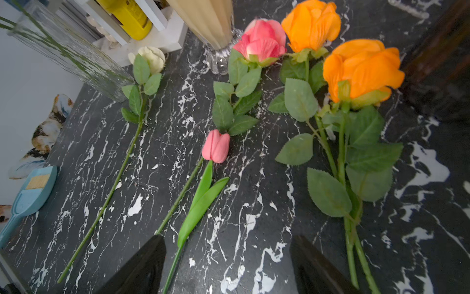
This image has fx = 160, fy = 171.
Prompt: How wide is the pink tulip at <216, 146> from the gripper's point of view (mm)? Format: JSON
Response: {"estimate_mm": 35}

